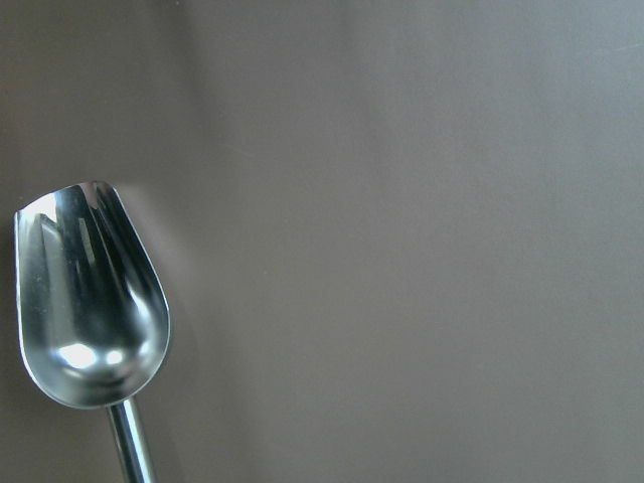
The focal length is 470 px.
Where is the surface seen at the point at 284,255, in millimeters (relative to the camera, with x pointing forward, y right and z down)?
(336, -28, 11)

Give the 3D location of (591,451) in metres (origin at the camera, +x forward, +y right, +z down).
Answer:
(0.360, 0.208, 0.164)

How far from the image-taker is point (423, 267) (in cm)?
34.1

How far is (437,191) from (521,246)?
2.96 inches

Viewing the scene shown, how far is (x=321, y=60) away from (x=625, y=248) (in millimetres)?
261

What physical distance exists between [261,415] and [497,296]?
197mm

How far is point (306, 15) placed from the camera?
320 millimetres

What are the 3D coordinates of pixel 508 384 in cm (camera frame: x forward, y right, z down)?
(35.2, 14.0, 11.0)

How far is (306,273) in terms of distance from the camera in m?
0.338

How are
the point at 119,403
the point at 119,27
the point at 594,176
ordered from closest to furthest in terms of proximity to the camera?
the point at 119,403, the point at 119,27, the point at 594,176

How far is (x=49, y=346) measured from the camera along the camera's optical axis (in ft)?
0.986

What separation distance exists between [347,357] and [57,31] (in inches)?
11.98

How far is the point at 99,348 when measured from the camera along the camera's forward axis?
1.014ft

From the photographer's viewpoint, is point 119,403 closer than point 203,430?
Yes

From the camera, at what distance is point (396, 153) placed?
33.2 centimetres

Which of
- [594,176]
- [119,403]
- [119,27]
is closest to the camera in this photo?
[119,403]

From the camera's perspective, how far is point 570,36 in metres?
0.328

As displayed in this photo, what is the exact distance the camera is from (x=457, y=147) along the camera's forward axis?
13.09 inches

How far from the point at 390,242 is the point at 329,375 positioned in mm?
109

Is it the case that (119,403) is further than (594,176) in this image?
No

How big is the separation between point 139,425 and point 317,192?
0.636ft

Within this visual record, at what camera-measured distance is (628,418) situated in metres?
0.359

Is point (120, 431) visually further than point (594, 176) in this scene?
No
